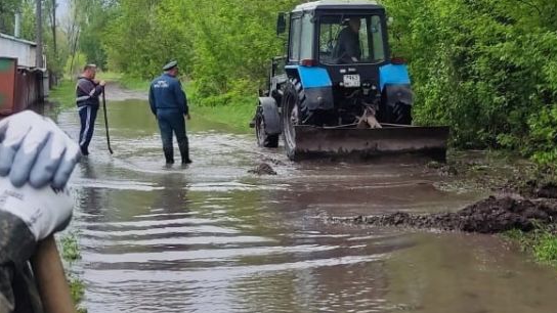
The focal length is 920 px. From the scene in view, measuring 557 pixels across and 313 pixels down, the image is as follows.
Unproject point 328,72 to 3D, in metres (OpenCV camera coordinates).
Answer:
(0.82, -1.39, 15.05)

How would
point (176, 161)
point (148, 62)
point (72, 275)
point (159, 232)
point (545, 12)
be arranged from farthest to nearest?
point (148, 62)
point (176, 161)
point (545, 12)
point (159, 232)
point (72, 275)

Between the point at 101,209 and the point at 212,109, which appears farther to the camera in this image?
the point at 212,109

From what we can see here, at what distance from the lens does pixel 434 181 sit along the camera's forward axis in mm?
12303

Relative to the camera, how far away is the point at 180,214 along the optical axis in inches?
405

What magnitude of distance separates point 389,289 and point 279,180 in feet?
19.1

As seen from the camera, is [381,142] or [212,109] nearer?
[381,142]

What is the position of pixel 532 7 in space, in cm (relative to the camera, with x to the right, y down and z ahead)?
(378, -222, 1328)

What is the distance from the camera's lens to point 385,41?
1526 centimetres

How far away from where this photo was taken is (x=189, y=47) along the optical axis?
149 ft

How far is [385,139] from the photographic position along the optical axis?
13.8 metres

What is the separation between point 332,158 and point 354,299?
738cm

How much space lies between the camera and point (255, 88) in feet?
102

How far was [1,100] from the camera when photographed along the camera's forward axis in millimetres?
9134

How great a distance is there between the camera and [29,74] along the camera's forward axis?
2886 centimetres

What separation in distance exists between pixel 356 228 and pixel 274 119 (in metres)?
7.61

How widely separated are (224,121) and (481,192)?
15197mm

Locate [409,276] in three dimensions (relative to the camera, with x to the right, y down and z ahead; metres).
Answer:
(1.04, 0.96, 7.30)

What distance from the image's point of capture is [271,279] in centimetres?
737

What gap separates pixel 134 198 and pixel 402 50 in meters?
8.46

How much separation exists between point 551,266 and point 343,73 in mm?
8132

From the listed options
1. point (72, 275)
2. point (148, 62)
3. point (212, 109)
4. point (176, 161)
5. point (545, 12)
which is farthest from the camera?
point (148, 62)

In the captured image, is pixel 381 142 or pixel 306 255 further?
pixel 381 142
